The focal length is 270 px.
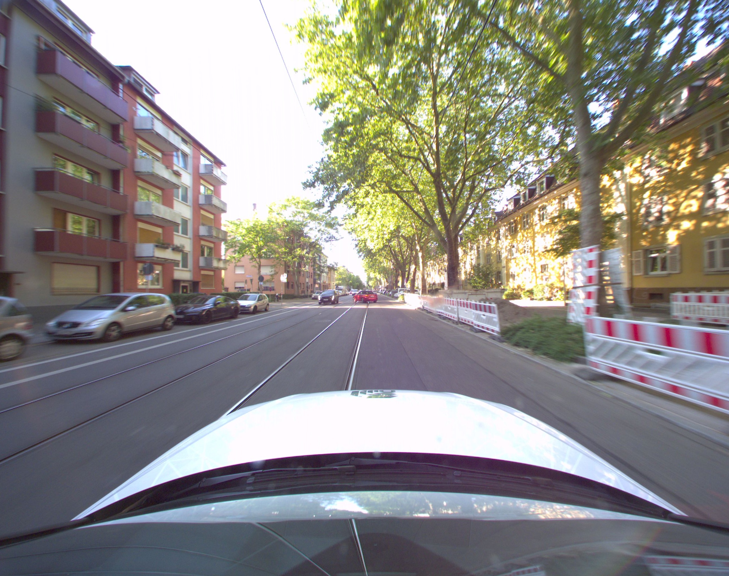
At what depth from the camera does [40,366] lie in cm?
576

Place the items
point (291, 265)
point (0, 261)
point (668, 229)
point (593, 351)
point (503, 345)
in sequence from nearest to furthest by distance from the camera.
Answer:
point (593, 351), point (503, 345), point (0, 261), point (668, 229), point (291, 265)

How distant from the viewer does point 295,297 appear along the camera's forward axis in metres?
47.7

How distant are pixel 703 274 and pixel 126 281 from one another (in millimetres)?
32653

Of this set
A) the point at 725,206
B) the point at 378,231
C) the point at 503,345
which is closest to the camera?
the point at 503,345

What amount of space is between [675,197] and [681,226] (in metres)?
1.71

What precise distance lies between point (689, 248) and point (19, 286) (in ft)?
109

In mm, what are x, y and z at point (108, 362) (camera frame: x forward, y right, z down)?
(5937, -5680, 1639)

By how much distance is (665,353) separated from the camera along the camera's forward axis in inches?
143

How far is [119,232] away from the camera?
16628mm

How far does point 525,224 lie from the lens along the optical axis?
30592mm

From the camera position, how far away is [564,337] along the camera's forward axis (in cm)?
607

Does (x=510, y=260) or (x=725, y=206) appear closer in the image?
(x=725, y=206)

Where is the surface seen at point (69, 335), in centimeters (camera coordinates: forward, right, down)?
(842, -926, 151)

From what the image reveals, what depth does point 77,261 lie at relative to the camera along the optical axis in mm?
14691

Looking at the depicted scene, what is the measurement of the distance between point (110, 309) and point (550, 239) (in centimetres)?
3169

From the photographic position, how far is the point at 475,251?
46578mm

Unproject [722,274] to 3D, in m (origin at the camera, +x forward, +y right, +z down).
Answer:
(13.39, 17.32, -0.55)

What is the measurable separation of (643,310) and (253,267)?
49.4 metres

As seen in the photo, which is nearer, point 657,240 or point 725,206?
point 725,206

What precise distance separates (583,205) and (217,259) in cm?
2651

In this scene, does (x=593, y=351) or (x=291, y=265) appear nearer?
(x=593, y=351)

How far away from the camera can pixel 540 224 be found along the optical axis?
27.7 metres
